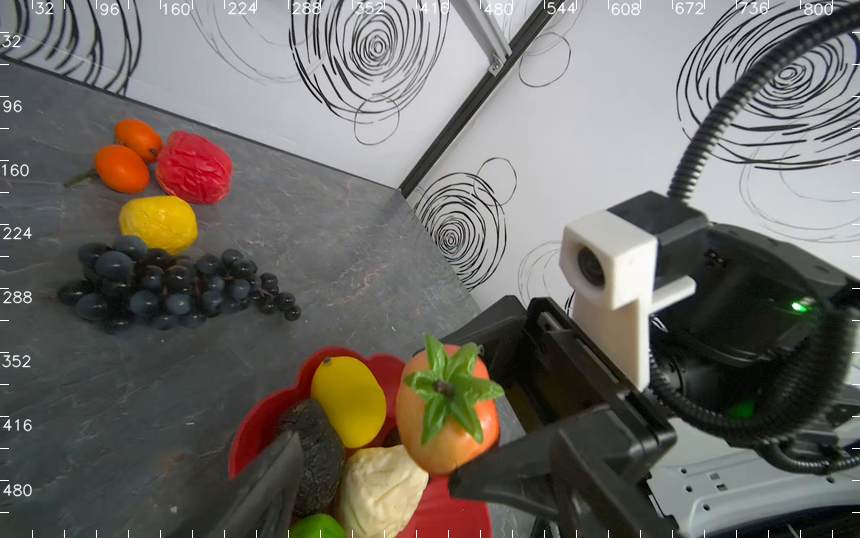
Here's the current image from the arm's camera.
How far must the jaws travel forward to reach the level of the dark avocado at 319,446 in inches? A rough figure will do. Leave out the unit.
3
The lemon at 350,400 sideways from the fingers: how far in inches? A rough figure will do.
left 3
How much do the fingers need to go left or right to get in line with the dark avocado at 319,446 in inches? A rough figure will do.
left 3
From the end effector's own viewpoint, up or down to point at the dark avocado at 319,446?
down
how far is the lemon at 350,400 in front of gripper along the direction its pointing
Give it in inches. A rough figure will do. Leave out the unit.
5
